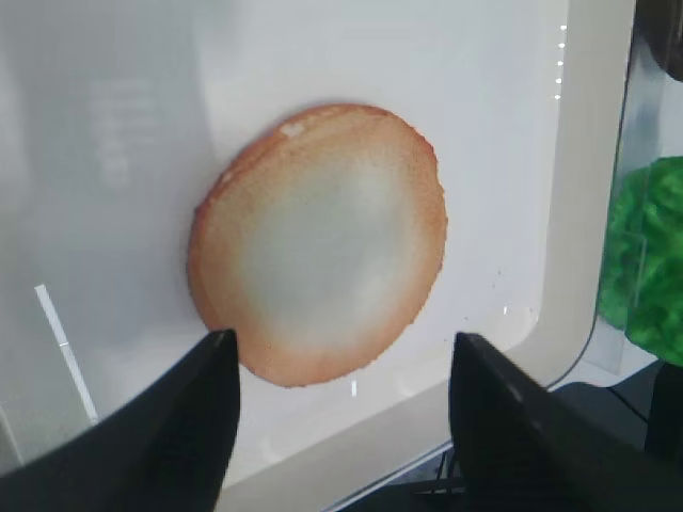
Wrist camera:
Q: Ranking point (521, 345) and point (367, 440) by distance from the camera, which comes out farther?
A: point (521, 345)
Q: Ranking point (431, 264) and point (481, 405) by distance from the camera, which comes out farther?
A: point (431, 264)
Q: Ranking point (342, 226) and point (392, 480) by distance from the camera, which comes out farther?
A: point (392, 480)
Q: I need to know: is point (245, 414) over 20 inches from the camera?
A: no
Q: Please give distance of point (342, 226) from point (392, 480). I need it in inches.
A: about 4.1 inches
Q: how far is point (245, 414) from point (521, 345) in real life
I need it in inches.
A: about 5.8 inches
Q: Measure how far point (367, 440) and point (431, 264) are from each other. I need it in inches.
A: about 3.1 inches
